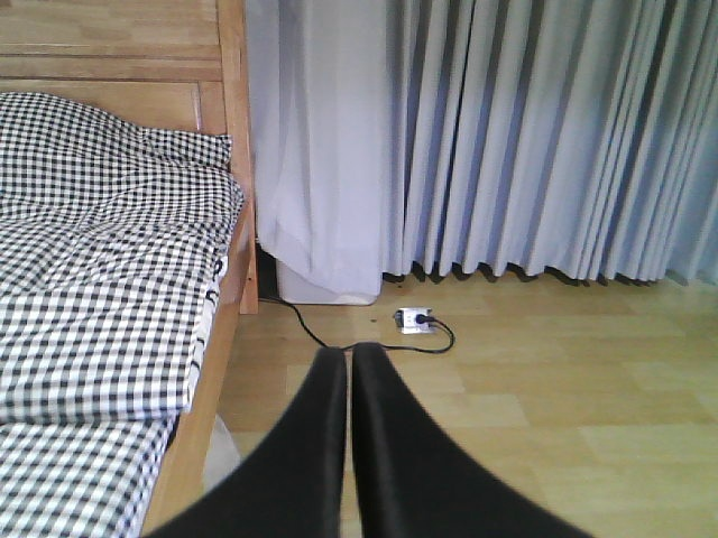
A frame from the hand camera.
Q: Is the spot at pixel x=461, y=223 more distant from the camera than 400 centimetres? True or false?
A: False.
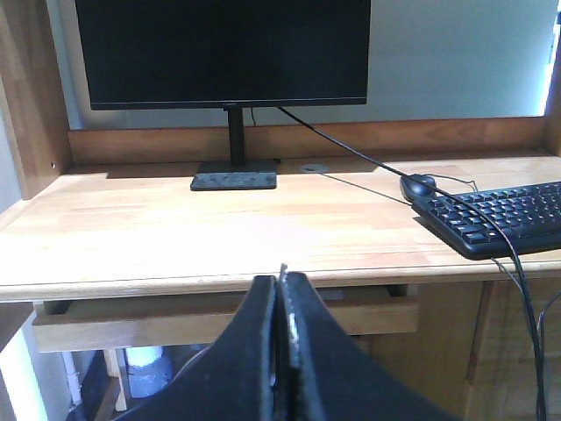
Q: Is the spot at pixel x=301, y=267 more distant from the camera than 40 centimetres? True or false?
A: True.
